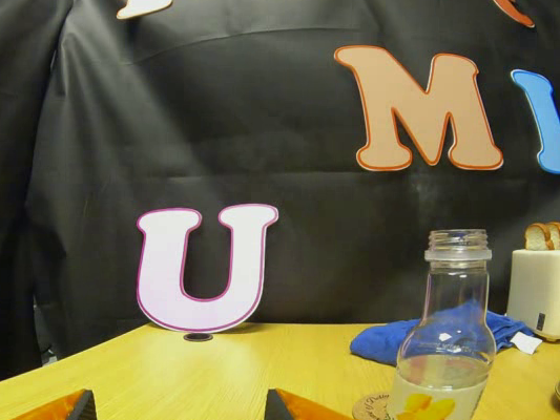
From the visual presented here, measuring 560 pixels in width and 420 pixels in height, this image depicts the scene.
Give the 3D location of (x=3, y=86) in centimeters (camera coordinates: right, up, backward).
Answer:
(-64.2, 38.8, -57.8)

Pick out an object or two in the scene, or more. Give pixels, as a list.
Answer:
- clear glass water bottle [446,348]

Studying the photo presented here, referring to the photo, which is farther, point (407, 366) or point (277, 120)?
point (277, 120)

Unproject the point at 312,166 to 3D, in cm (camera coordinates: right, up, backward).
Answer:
(7.4, 10.8, -73.6)

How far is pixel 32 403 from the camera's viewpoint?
0.776 feet

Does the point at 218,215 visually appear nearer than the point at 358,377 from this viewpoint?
No

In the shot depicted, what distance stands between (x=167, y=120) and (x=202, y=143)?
4.59 inches

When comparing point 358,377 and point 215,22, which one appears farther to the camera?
point 215,22

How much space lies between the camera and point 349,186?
0.724 metres

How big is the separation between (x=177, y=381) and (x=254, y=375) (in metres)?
0.109

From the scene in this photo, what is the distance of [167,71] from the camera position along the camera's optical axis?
77.7cm

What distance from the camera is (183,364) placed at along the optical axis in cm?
44.0

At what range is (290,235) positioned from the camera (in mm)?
742

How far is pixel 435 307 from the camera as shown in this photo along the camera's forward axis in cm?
17.0

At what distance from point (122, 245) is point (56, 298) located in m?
0.225

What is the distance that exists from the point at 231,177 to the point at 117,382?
0.549 metres

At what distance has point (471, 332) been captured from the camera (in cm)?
15.0

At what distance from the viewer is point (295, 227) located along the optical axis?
2.434ft
